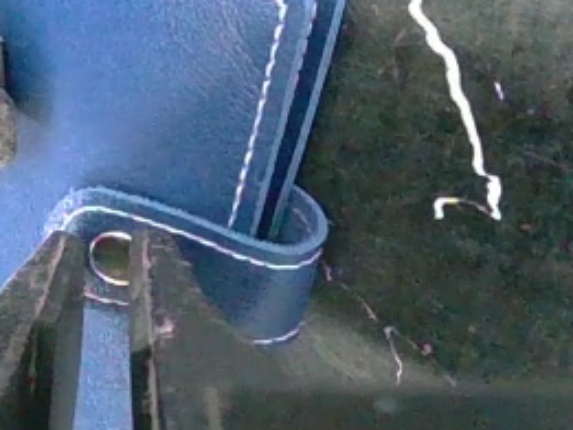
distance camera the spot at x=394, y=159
15.2 cm.
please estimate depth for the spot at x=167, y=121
14.4 cm.
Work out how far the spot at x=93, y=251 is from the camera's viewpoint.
15.4 cm.
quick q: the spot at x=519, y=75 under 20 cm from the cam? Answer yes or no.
Yes.
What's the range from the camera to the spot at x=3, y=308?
10.6 cm.
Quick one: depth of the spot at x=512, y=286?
15.4 cm.
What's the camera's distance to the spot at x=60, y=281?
12.7 cm.
